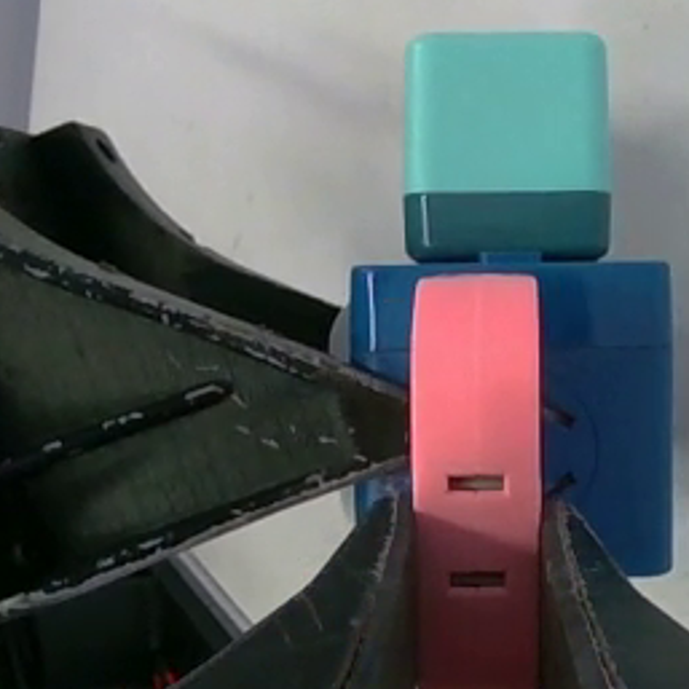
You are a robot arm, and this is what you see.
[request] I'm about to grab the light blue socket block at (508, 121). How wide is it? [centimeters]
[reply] About 4.0 centimeters.
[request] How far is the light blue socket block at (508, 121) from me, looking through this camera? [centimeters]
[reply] About 20.5 centimeters.
